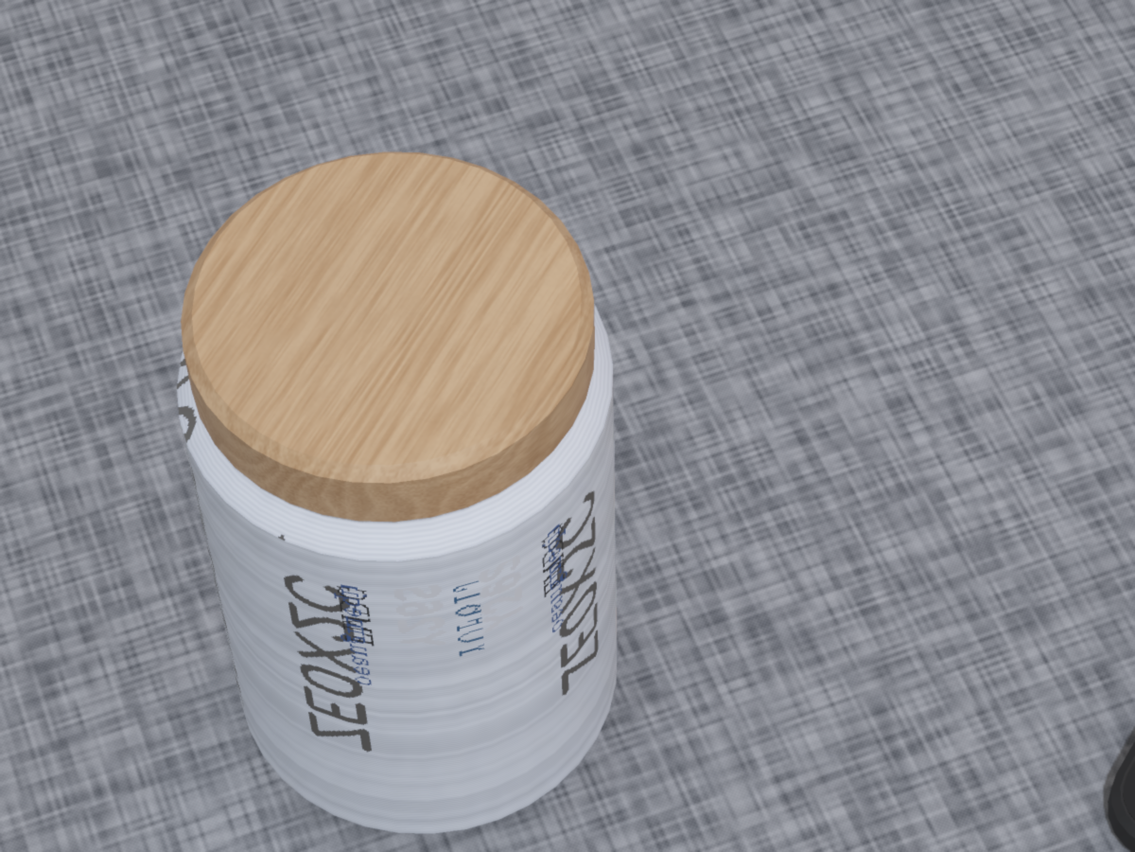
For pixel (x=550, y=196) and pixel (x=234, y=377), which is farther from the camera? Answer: pixel (x=550, y=196)
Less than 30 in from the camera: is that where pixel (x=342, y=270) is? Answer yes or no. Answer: yes
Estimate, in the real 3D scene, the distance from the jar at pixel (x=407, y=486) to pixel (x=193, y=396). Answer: 1.7 in
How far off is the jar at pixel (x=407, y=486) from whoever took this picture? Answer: 18.7 in
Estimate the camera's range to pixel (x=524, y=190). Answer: 19.9 in
